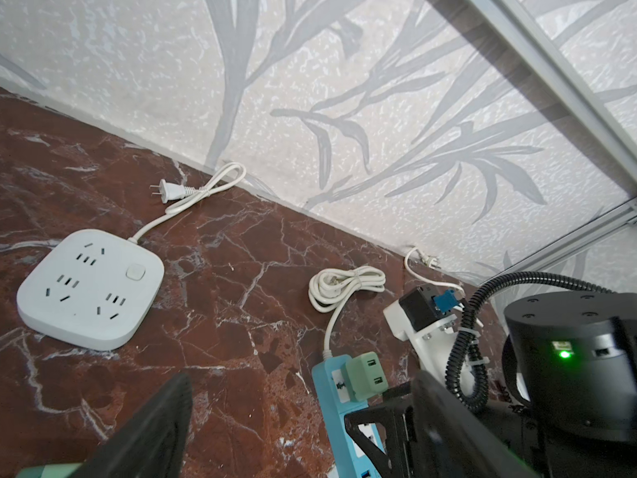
Poking the green plug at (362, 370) so it drifts away from the white square socket block at (85, 297): left or right side, as the camera sees it?
left
After rotating the frame by 180°, which direction from the white square socket block at (85, 297), right or left, would you look to find the green plug?
left
If a claw at its widest opening fit the white square socket block at (85, 297) with no room to spare, could it pick up the green plug?
yes
If this image loads line by line from the top down, which of the green plug or the white square socket block at (85, 297) appears on screen first?
the white square socket block
Which would you need a bigger bag to carry, the white square socket block at (85, 297) or the green plug?
the white square socket block
